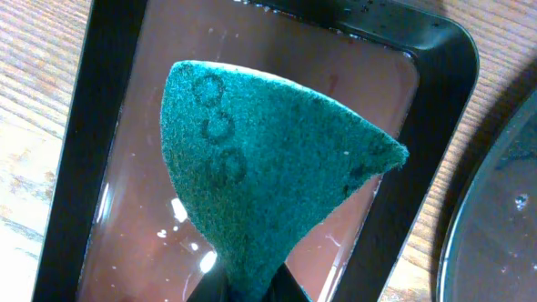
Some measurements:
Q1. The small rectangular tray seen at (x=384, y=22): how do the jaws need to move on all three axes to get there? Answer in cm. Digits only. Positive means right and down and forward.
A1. [7.4, -7.1, 10.4]

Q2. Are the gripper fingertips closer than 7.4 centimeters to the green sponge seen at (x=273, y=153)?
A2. yes

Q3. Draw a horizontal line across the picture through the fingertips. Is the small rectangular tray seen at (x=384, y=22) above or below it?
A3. above

